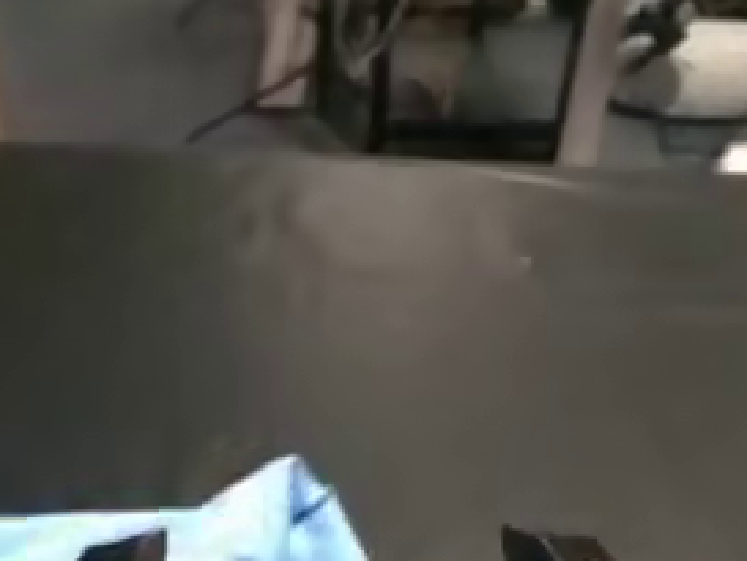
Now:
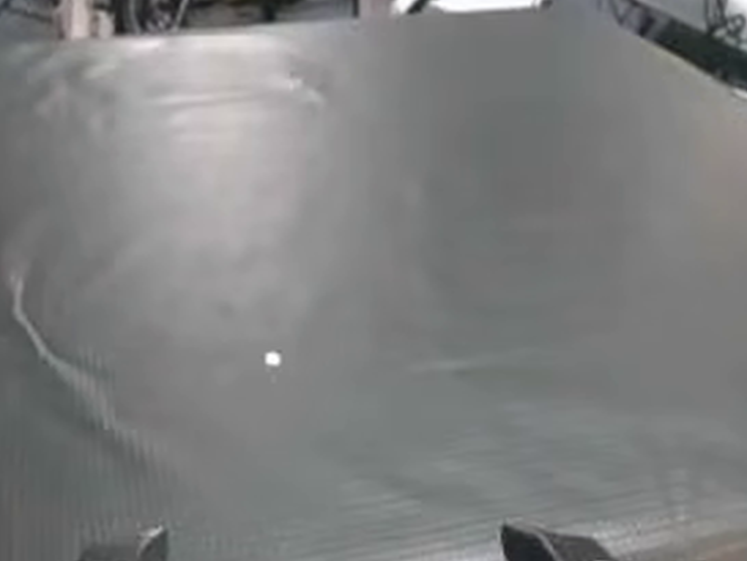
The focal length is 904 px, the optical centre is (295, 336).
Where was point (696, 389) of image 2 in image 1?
out of view
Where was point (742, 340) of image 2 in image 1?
out of view
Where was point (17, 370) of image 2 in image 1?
out of view
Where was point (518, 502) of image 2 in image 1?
out of view
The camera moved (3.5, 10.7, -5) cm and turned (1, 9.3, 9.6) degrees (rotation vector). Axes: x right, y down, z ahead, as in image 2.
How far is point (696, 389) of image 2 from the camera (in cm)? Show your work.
Match in image 1: out of view, so can't triangulate
Depth ~ 29.9 cm
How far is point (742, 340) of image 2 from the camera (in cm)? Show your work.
Match in image 1: out of view, so can't triangulate
Depth ~ 32.2 cm
